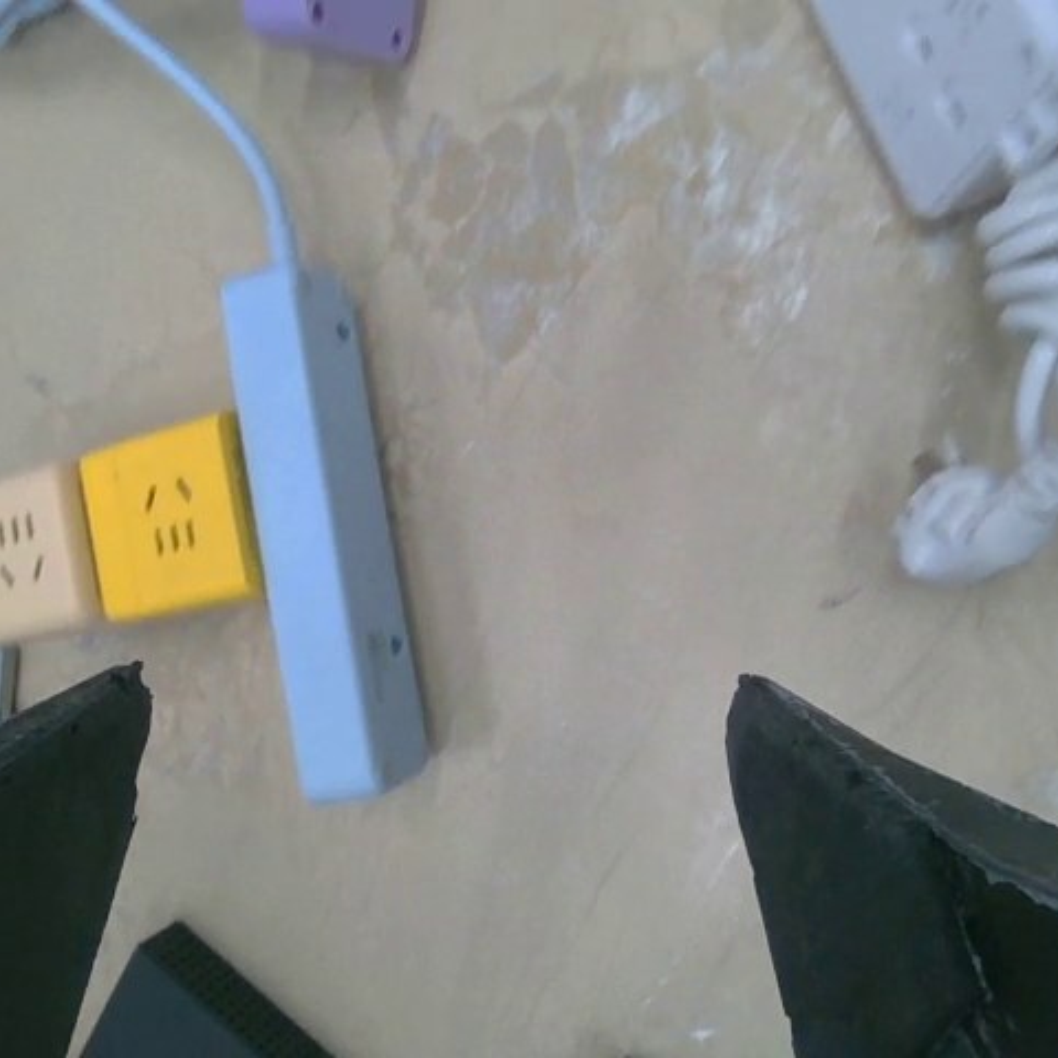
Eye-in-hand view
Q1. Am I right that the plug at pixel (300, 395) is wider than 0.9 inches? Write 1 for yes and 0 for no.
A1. 1

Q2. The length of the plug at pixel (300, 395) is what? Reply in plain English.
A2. close to 6.5 inches

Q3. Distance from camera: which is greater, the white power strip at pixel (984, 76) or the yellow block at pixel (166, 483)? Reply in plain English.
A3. The yellow block lies farther out.

